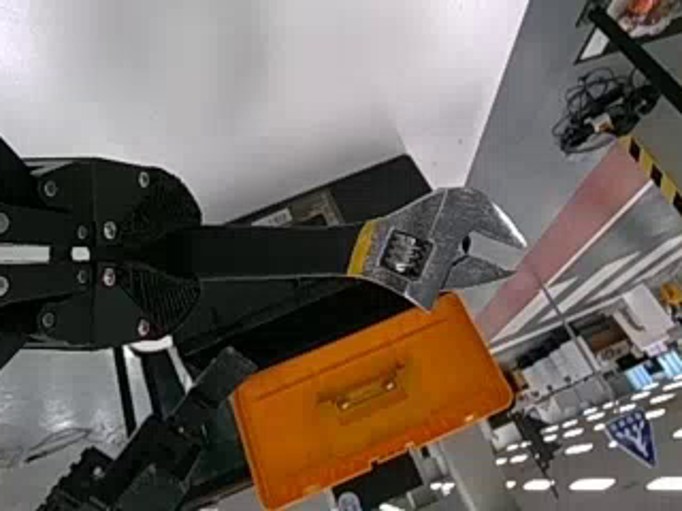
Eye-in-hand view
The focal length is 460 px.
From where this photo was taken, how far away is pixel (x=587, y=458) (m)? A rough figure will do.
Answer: The camera is 6.13 meters from pixel (x=587, y=458).
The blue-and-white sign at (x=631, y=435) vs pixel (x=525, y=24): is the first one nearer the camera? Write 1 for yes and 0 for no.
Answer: 0
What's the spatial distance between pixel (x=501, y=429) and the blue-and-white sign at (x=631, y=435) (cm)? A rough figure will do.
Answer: About 314 centimeters apart.
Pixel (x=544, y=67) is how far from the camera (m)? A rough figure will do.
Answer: Depth: 1.80 meters.
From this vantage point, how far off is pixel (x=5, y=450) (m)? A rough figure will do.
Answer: Somewhere near 3.27 meters.
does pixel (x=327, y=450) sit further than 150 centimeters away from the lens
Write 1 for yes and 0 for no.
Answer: 0
